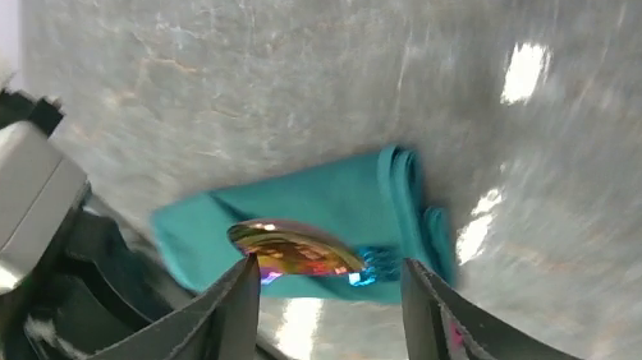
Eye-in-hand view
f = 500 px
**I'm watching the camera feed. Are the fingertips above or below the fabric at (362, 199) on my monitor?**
Below.

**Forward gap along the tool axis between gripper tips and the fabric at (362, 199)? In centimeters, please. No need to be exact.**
11 centimeters.

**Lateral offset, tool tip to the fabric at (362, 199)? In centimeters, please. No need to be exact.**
2 centimeters right.

